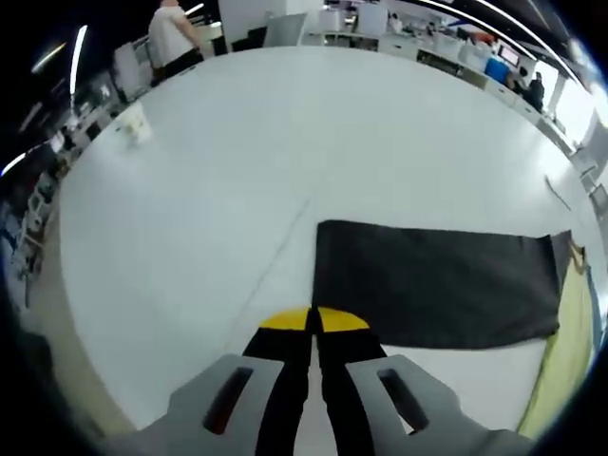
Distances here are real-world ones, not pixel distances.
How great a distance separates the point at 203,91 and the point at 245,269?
51.0 centimetres

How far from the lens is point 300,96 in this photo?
298 millimetres

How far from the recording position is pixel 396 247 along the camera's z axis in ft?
0.47

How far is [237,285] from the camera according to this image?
0.13 meters

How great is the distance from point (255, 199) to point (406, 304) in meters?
0.15

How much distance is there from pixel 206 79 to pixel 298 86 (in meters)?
0.42

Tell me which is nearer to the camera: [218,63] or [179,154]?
[179,154]

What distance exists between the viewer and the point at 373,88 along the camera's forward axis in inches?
12.65

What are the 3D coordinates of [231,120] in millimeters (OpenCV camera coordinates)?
(-126, -158, 267)

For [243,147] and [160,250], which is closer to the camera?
[160,250]

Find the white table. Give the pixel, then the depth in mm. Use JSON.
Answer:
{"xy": [285, 142], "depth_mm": 221}

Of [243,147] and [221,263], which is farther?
[243,147]

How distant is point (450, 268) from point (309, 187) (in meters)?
0.14

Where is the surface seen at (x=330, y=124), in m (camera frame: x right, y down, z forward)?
(0.023, -0.126, 0.239)

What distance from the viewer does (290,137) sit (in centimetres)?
22.6

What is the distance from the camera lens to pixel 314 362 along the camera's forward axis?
104mm

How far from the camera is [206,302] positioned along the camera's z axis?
0.13 meters

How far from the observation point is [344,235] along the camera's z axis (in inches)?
5.95

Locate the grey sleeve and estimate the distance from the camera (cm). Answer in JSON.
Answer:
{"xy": [437, 285], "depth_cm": 12.4}
